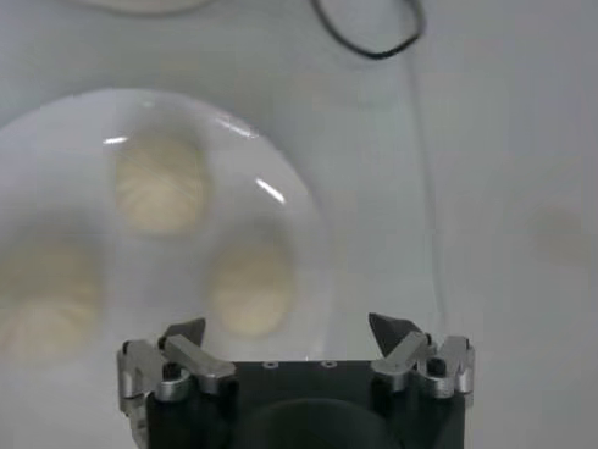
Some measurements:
Input: Depth of the baozi from the viewer?
[A] 13.3 inches
[B] 4.3 inches
[C] 9.1 inches
[D] 6.3 inches
Output: A
Input: How wide does the baozi measure?
[A] 0.7 inches
[B] 3.0 inches
[C] 6.0 inches
[D] 1.5 inches
Output: B
